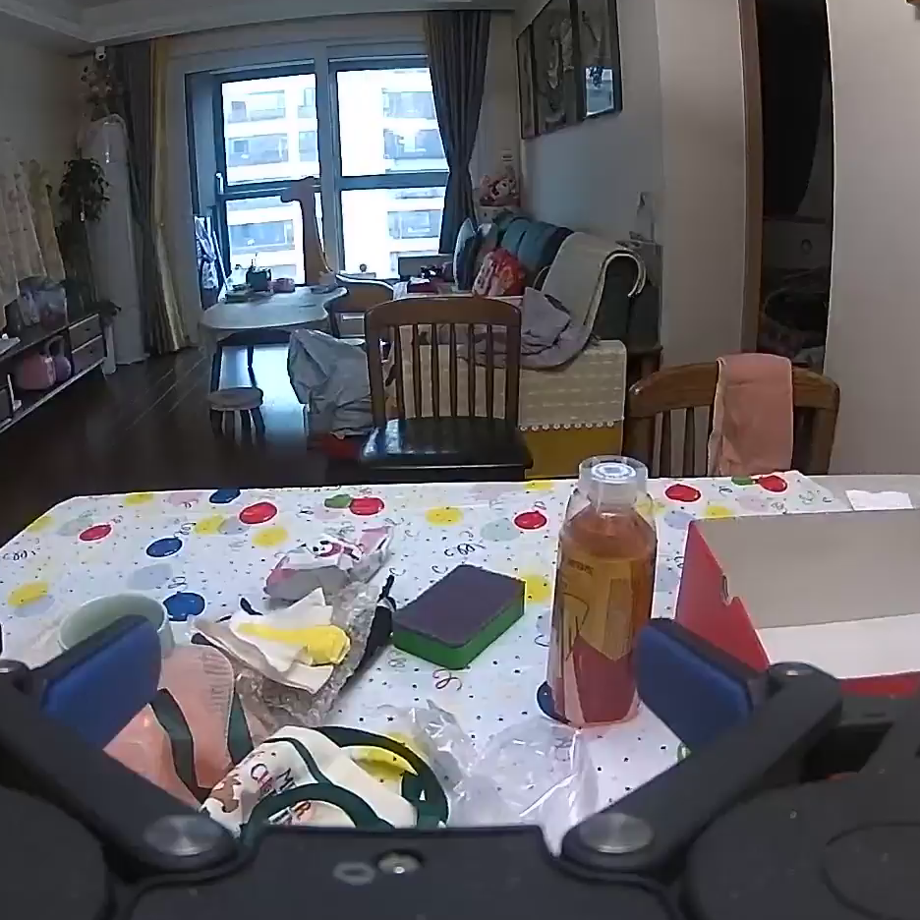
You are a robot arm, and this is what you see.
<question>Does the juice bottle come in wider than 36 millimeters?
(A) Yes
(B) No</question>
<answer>A</answer>
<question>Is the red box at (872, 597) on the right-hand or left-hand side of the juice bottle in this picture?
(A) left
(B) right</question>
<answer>B</answer>
